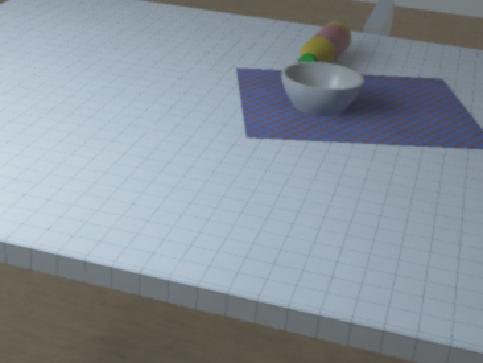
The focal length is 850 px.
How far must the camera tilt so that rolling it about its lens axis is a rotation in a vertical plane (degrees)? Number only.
26
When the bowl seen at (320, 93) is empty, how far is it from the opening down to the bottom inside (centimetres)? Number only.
4.2
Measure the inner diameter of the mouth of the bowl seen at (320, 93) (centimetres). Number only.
10.5
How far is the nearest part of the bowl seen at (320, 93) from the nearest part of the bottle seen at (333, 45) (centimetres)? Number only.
4.3
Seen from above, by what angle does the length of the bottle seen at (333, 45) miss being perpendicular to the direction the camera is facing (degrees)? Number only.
69
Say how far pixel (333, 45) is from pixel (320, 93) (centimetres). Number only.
21.8
